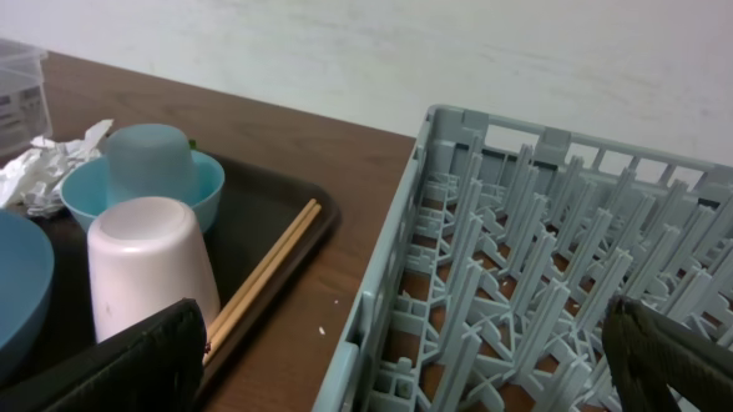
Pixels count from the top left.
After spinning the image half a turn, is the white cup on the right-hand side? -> Yes.
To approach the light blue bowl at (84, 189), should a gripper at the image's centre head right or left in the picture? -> Left.
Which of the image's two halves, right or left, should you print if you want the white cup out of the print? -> Right.
